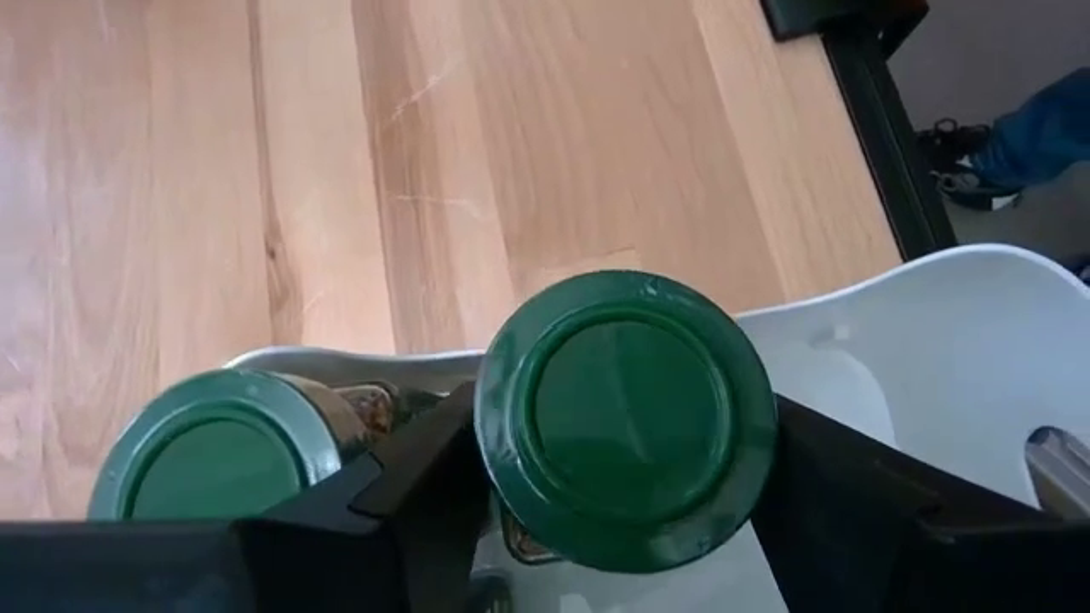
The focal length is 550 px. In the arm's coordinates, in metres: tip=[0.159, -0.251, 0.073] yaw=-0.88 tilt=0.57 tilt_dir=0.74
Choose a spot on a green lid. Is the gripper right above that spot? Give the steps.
Green lid: pixel (625, 402)
Going straight down, the gripper lands at: (600, 408)
Gap right in the image ≈ 0.002 m
Gap up in the image ≈ -0.001 m
Image right, in the arm's axes = (cos(yaw), sin(yaw)) = (cos(-0.88), sin(-0.88)) = (0.637, -0.771)
Image up, in the arm's axes = (-sin(yaw), cos(yaw)) = (0.771, 0.637)
Move = gap right × image right + gap up × image up = 0.002 × (0.637, -0.771) + (-0.001) × (0.771, 0.637) = (0.001, -0.002) m
New position = tip + move = (0.159, -0.251) + (0.001, -0.002) = (0.160, -0.253) m
Length of the move = √(0.001² + (-0.002)²) = 0.002 m
Lined up (within 0.02 m)? 0.002 < 0.02, so yes
